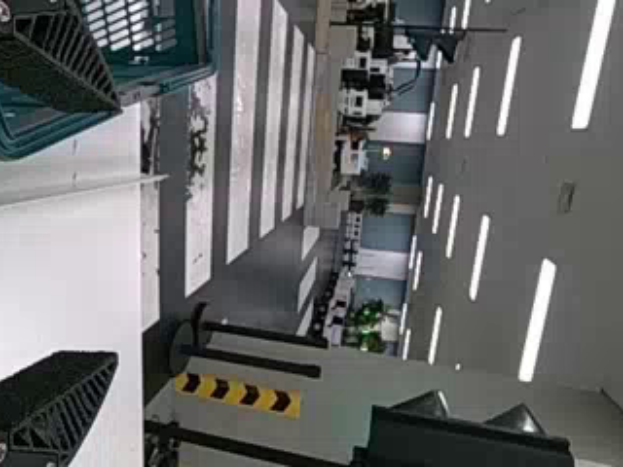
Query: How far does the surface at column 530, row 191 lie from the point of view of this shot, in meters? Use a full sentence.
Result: The distance from the camera to the surface at column 530, row 191 is 4.672 m.
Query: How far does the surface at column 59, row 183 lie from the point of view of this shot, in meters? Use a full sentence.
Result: The distance from the camera to the surface at column 59, row 183 is 0.435 m.
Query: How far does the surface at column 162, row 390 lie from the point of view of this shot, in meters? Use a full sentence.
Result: The distance from the camera to the surface at column 162, row 390 is 2.406 m.
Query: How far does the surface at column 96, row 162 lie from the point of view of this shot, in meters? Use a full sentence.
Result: The distance from the camera to the surface at column 96, row 162 is 0.498 m.
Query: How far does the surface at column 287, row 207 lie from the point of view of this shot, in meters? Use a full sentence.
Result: The distance from the camera to the surface at column 287, row 207 is 5.386 m.
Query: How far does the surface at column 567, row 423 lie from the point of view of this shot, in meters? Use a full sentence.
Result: The distance from the camera to the surface at column 567, row 423 is 2.541 m.
